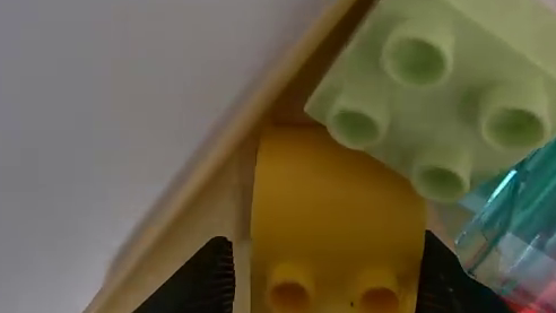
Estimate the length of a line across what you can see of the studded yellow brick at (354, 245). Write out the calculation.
True size ~ 3.2 cm
Edges: (251, 245), (423, 245)
Size in the image = 423 - 251 = 172 px
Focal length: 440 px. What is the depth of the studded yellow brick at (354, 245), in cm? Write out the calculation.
Depth = focal length * true size / size in the image = 440 * 3.2 / 172 = 8.2 cm
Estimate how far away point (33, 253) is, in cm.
11.5
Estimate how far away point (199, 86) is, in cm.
10.1
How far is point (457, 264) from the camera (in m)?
0.075
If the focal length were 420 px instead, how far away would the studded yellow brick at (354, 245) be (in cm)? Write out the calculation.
Depth = focal length * true size / size in the image = 420 * 3.2 / 172 = 7.8 cm
